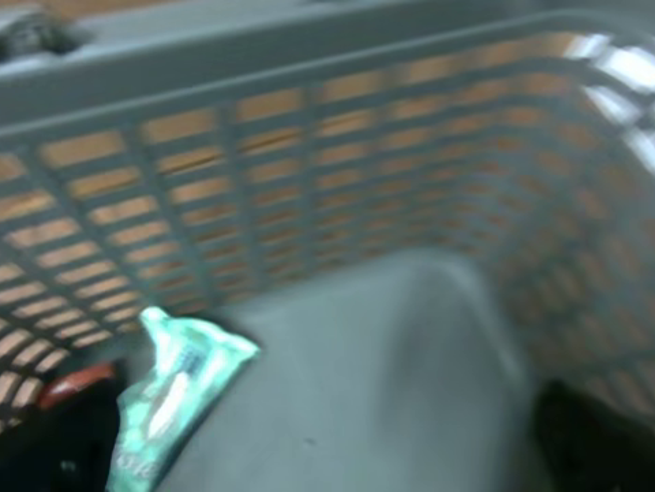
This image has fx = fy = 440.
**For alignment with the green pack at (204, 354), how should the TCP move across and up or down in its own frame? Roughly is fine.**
Left: 8 cm, down: 13 cm.

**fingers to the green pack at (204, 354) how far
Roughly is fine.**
About 23 cm.

